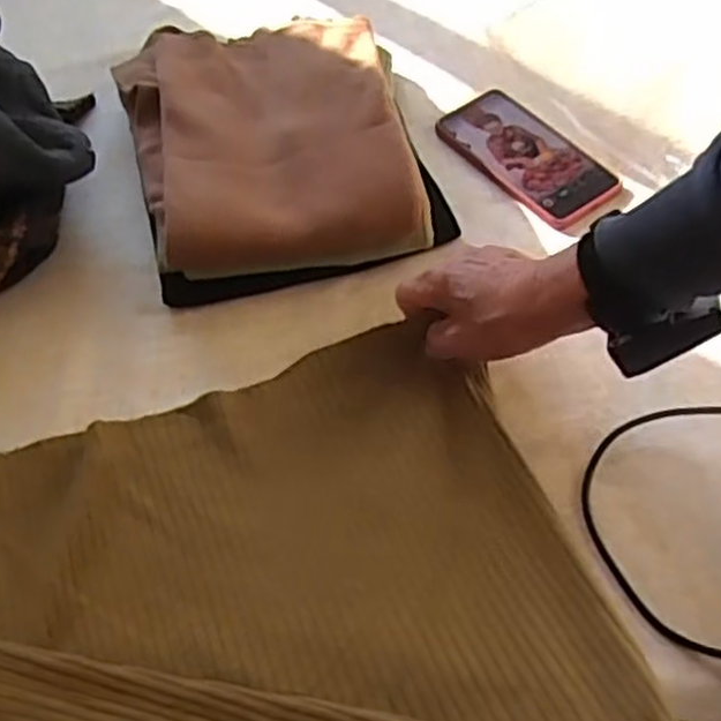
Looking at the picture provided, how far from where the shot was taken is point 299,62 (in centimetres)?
73.7

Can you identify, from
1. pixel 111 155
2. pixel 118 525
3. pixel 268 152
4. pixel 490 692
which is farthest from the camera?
pixel 111 155

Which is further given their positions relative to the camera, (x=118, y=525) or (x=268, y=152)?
(x=268, y=152)

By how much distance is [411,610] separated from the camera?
50.9 centimetres

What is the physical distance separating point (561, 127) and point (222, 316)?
0.339 meters

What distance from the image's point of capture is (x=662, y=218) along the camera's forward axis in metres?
0.452

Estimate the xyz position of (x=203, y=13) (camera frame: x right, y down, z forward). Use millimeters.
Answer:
(-172, -379, 890)

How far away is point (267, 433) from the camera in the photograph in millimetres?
580

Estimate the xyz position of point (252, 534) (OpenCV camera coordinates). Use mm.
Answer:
(-71, 111, 537)

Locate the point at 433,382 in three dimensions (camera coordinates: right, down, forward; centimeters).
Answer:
(5.0, 1.5, 59.8)

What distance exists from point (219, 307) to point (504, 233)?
0.242 meters

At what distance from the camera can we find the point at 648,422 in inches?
22.65

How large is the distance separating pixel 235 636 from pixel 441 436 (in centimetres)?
19.0

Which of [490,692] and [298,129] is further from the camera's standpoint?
[298,129]

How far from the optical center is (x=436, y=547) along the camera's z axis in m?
0.537

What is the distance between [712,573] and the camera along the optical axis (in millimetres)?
520

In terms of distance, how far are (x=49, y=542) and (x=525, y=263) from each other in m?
0.351

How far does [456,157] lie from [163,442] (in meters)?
0.361

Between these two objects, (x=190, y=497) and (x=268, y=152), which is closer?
(x=190, y=497)

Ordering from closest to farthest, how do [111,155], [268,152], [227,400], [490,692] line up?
[490,692]
[227,400]
[268,152]
[111,155]

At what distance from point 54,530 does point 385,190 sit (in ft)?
1.121

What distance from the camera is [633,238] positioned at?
462 millimetres

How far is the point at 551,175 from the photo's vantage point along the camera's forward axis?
2.350 feet
